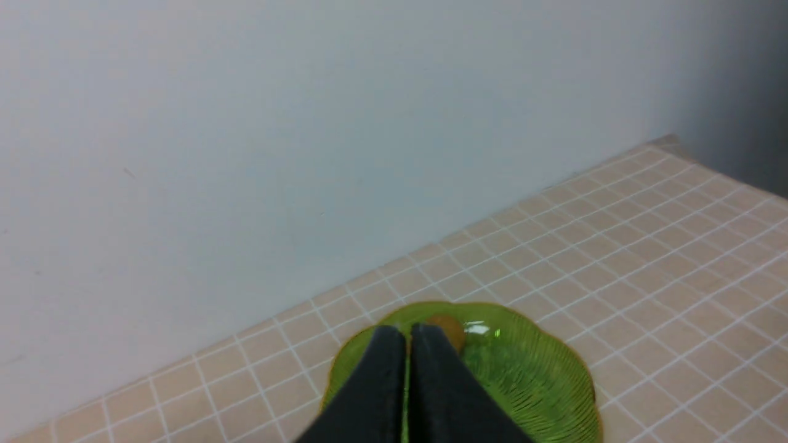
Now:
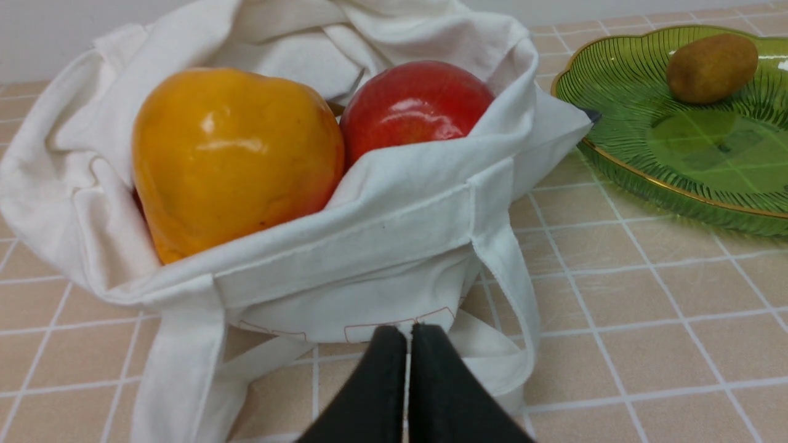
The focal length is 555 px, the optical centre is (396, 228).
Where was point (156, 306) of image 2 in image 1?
out of view
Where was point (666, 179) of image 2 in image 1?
out of view
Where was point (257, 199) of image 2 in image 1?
out of view
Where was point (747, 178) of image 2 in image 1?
out of view
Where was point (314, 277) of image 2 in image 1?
out of view
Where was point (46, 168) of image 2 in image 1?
out of view
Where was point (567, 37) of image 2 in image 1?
[323, 308]
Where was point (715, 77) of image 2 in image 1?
hidden
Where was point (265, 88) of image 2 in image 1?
out of view
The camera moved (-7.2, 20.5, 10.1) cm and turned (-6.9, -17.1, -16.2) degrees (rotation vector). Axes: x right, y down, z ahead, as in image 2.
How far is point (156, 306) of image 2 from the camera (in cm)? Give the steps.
In image 1: out of view, so can't triangulate
Depth ≈ 18.2 cm
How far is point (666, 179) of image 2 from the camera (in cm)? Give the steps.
In image 1: out of view, so can't triangulate
Depth ≈ 37.6 cm
